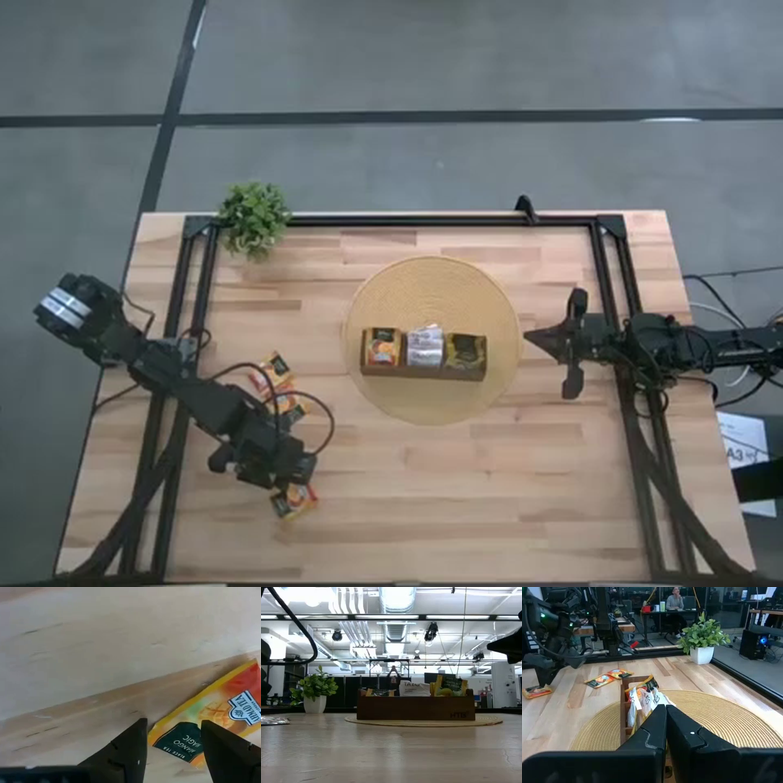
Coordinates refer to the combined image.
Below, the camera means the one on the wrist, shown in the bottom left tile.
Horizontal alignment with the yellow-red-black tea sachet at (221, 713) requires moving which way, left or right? Right
